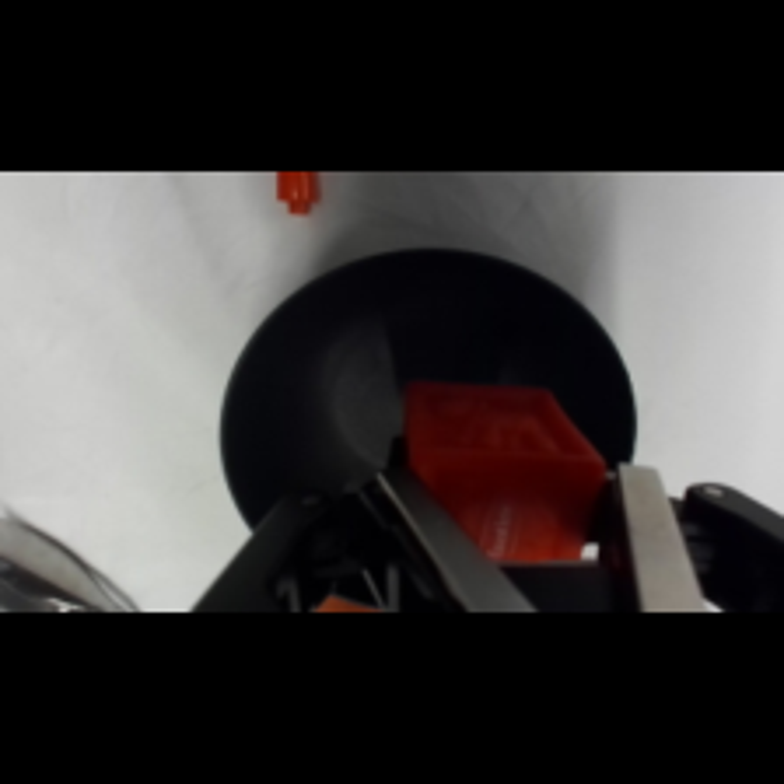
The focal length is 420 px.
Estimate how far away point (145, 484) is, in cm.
25.6
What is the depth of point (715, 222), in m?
0.205
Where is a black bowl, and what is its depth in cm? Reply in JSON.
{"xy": [313, 404], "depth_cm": 22.7}
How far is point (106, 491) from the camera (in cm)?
25.8
